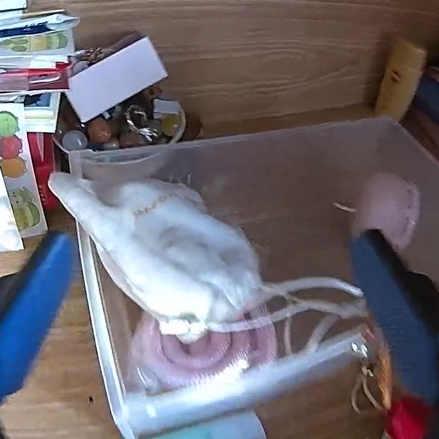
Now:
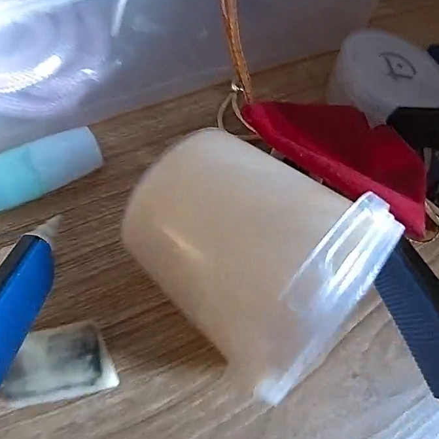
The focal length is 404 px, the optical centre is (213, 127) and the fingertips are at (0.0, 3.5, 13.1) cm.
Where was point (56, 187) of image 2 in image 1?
out of view
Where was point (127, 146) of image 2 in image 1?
[281, 421]
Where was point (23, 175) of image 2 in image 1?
out of view
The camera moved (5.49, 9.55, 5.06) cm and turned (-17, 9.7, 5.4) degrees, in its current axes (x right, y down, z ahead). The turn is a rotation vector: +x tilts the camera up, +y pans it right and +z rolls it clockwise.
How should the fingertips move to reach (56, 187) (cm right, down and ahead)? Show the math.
Same point in image 1: out of view, so can't triangulate
Estimated depth ~ 15.2 cm
Right of the camera ~ -6.3 cm
Down from the camera ~ 2.4 cm
From the fingertips = (right, down, depth) - fingertips = (-6.3, 2.4, 15.2) - (0.0, 3.5, 13.1) = (-6.3, -1.1, 2.1) cm
Between the fingers? no
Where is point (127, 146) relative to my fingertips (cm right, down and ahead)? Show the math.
Same point in image 1: (281, 421)
Lens distortion: too large to triangulate
Estimated depth ~ 17.7 cm
Right of the camera = (x - centre x) * depth / focal length = (127 - 213) * 17.7 / 404 = -3.8 cm
Down from the camera = (y - centre y) * depth / focal length = (146 - 127) * 17.7 / 404 = 0.8 cm
From the fingertips = (right, down, depth) - fingertips = (-3.8, 0.8, 17.7) - (0.0, 3.5, 13.1) = (-3.8, -2.7, 4.6) cm
Between the fingers? no
